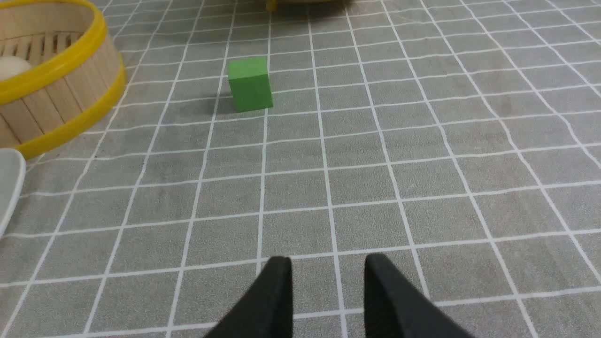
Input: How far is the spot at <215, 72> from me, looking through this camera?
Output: 46.5 cm
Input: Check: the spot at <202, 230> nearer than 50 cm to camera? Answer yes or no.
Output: Yes
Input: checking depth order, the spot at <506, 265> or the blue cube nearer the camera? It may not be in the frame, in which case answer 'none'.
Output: none
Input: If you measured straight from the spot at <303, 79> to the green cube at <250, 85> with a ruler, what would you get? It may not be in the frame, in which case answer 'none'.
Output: 7.7 cm
